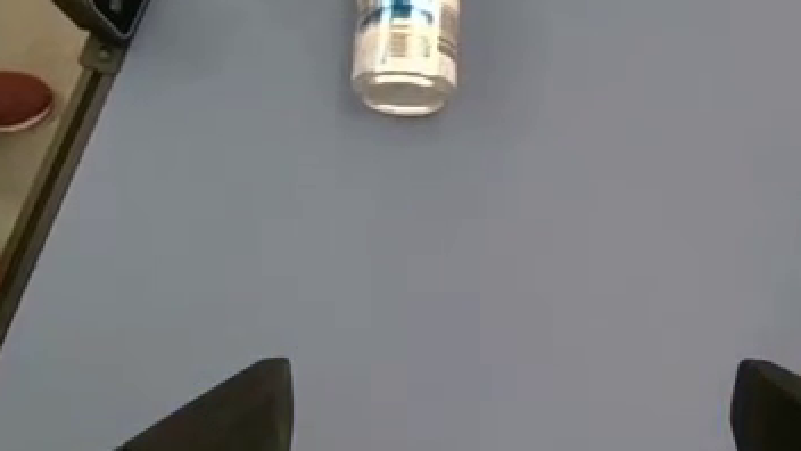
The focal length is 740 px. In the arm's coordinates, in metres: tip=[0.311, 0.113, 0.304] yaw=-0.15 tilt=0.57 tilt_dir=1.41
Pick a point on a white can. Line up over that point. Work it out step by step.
White can: pixel (406, 44)
Going straight down, the gripper lands at: (470, 422)
Offset right in the picture ~ -0.035 m
Offset up in the picture ~ 0.190 m
Picture right, in the arm's axes = (cos(yaw), sin(yaw)) = (cos(-0.15), sin(-0.15)) = (0.989, -0.149)
Picture up, in the arm's axes = (-sin(yaw), cos(yaw)) = (0.149, 0.989)
Move = offset right * picture right + offset up * picture up = -0.035 * (0.989, -0.149) + 0.190 * (0.149, 0.989) = (-0.006, 0.193) m
Goal = tip + move = (0.311, 0.113) + (-0.006, 0.193) = (0.305, 0.306) m
Distance to move = sqrt((-0.006)**2 + 0.193**2) = 0.193 m
Lined up to begin with (within 0.02 m)? 0.193 >= 0.02, so no
